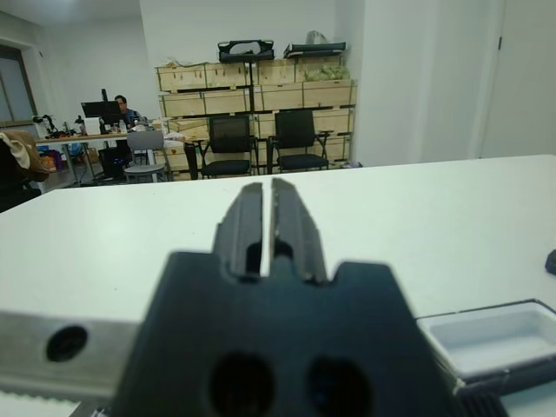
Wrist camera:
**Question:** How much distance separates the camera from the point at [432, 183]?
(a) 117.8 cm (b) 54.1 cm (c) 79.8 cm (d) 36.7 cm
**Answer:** b

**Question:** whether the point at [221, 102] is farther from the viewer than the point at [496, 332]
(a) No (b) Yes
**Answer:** b

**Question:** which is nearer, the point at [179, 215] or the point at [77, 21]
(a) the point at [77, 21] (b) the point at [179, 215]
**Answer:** b

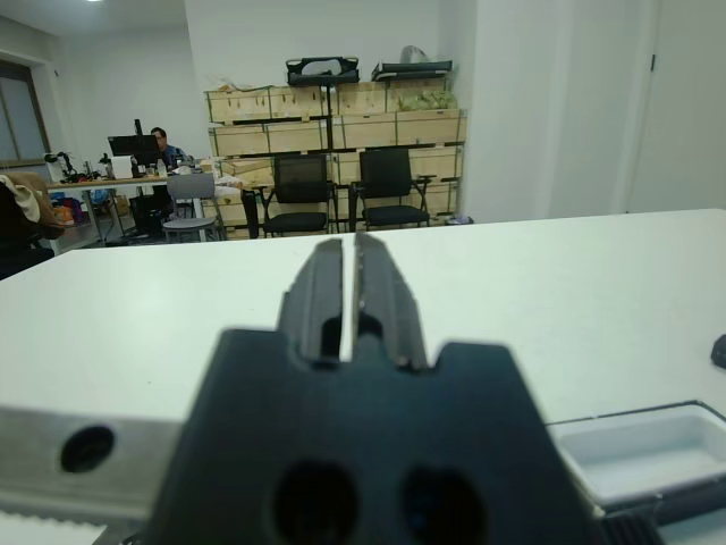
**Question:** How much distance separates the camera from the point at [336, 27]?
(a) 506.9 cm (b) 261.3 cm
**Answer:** b

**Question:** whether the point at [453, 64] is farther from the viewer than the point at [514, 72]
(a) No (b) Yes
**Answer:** b

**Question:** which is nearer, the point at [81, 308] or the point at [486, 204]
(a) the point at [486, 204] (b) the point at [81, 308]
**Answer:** b

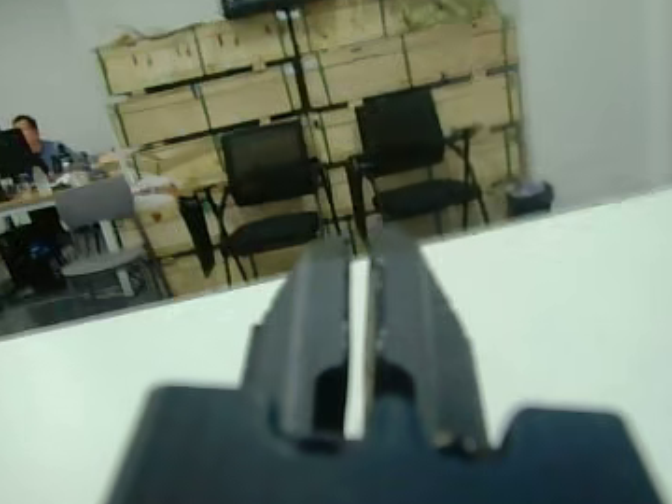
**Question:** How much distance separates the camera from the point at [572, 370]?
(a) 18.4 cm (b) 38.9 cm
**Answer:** b

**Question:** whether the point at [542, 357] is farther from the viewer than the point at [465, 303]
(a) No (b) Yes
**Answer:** a

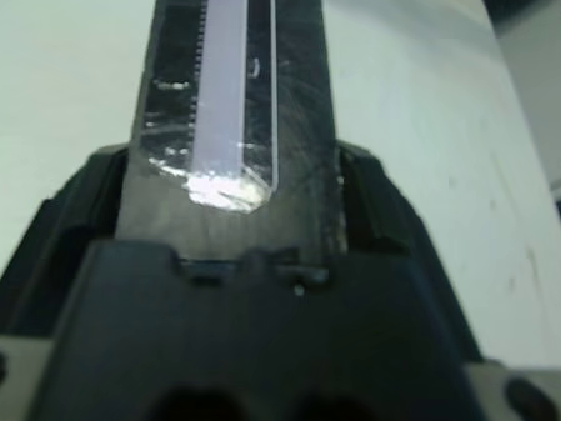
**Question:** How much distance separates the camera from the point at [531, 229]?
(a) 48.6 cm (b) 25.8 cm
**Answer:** b

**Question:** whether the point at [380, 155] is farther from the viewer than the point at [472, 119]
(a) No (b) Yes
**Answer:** a

